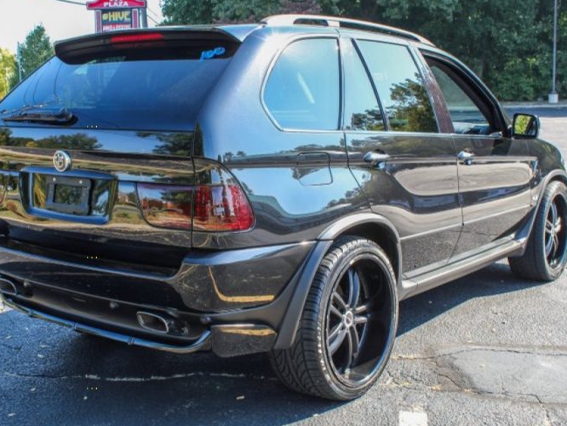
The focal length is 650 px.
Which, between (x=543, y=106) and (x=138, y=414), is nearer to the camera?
(x=138, y=414)

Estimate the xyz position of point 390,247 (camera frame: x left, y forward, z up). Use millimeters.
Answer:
(-590, 3635, -190)

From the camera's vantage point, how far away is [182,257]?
2.74 meters

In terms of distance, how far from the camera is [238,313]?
276 centimetres

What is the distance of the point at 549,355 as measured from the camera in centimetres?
391

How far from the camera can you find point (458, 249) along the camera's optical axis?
4.33 m

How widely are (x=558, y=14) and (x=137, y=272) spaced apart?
4244cm

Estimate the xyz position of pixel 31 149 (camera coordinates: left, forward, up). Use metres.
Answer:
(1.22, 3.13, 0.31)

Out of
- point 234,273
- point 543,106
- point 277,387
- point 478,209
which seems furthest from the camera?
point 543,106

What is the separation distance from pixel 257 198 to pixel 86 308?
0.95m

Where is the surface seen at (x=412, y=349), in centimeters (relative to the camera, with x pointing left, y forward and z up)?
(-78, 401, -83)

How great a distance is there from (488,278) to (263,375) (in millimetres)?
2778

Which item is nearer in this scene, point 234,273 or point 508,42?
point 234,273

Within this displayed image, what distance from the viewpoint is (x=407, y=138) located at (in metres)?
3.75

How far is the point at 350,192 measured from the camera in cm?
322

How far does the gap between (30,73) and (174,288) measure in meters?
1.83

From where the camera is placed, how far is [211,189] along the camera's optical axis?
105 inches

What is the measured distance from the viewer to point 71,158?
2961 millimetres

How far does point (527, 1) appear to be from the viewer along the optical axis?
3774 centimetres

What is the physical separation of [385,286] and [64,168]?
1.76 metres

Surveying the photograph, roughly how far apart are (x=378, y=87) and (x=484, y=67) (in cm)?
3914

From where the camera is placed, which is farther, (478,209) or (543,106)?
(543,106)

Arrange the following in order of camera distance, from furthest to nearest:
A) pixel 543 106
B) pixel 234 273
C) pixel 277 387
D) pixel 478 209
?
pixel 543 106, pixel 478 209, pixel 277 387, pixel 234 273
